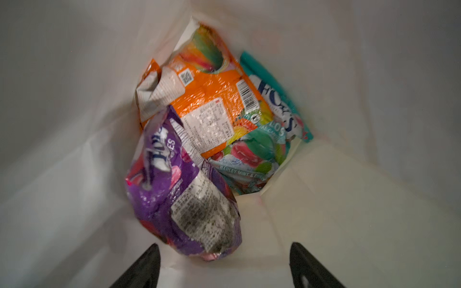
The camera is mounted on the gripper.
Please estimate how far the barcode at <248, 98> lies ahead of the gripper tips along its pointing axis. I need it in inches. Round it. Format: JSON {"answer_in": 5}
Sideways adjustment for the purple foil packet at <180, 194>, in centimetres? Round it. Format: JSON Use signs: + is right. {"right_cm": -3}
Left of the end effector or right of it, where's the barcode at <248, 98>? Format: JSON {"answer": "right"}
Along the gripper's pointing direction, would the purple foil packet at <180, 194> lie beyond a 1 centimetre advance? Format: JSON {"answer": true}
